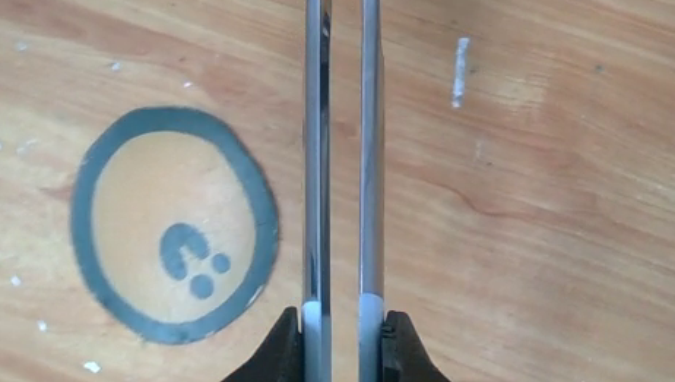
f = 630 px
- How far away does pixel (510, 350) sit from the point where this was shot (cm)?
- 23.4 cm
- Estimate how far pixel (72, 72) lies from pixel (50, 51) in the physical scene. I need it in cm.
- 1.2 cm
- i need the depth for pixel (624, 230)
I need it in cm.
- 22.9 cm
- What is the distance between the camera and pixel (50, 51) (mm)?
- 258 mm
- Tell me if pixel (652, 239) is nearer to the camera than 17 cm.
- no
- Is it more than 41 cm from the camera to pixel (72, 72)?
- no
